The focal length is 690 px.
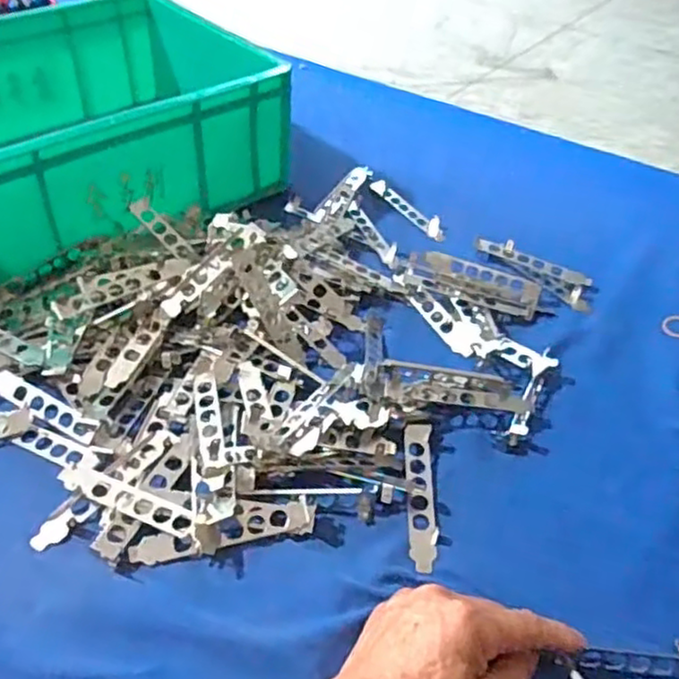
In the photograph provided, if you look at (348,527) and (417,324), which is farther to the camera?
(417,324)

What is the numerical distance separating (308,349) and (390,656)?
297 mm

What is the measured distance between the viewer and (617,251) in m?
0.744

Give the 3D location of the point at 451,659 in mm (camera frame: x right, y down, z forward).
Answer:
(57, 164, 353)

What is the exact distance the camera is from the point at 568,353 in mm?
627

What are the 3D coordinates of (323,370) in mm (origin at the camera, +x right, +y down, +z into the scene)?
(-14, 27, 603)

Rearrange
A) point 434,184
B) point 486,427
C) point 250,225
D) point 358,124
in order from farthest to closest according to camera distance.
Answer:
point 358,124 → point 434,184 → point 250,225 → point 486,427

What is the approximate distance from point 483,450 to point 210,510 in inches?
8.37

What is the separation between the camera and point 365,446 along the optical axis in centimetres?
53.8

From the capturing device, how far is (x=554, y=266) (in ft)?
2.305

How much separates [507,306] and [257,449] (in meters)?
0.287

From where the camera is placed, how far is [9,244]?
0.624 meters

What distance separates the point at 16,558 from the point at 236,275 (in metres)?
0.287

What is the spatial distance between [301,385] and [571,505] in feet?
0.750

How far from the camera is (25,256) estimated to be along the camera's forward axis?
64.2cm

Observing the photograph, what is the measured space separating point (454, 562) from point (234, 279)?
30.9cm

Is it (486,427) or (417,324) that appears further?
(417,324)

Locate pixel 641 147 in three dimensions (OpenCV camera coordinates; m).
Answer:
(1.126, -0.716, 2.568)

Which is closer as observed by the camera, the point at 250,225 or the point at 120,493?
the point at 120,493

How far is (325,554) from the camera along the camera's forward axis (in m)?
0.466

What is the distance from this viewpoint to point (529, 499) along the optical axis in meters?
0.504

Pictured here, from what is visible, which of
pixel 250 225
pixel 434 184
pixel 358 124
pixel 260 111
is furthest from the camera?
pixel 358 124

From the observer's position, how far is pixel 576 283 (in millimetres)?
689
